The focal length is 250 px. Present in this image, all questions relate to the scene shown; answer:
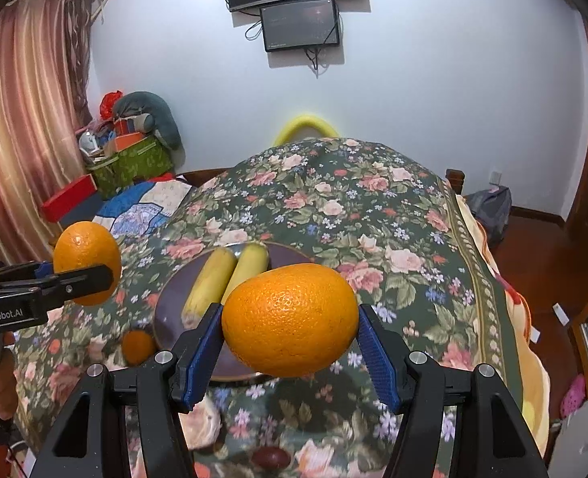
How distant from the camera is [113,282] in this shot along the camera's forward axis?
142mm

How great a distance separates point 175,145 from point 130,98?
50.4 centimetres

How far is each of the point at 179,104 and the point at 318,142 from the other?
1285 mm

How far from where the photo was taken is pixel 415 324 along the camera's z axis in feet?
0.730

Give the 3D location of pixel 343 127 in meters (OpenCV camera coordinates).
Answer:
(0.283, -0.628, 1.292)

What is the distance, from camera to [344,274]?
0.287 metres

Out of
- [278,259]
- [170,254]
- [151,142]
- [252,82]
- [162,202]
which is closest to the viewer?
[278,259]

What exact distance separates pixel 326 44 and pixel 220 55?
0.619m

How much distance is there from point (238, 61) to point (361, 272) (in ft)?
4.663

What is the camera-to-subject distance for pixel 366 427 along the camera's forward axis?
145 mm

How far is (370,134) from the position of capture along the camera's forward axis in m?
1.283

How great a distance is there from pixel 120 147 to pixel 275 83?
990mm

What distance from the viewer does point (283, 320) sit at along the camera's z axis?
0.092m

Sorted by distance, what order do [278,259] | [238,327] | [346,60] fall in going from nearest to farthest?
[238,327], [278,259], [346,60]

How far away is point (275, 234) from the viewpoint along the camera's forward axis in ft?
1.247

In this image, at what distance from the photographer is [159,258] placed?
1.099 ft

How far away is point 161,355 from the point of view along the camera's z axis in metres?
0.070

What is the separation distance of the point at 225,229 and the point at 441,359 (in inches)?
14.40

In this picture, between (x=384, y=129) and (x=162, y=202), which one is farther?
(x=384, y=129)

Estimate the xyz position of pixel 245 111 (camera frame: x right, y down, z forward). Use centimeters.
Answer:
(-28.6, -76.3, 133.5)

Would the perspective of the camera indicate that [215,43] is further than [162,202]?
Yes

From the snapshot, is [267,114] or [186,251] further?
[267,114]

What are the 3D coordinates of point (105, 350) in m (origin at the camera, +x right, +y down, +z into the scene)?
(-0.213, 0.124, 0.200)
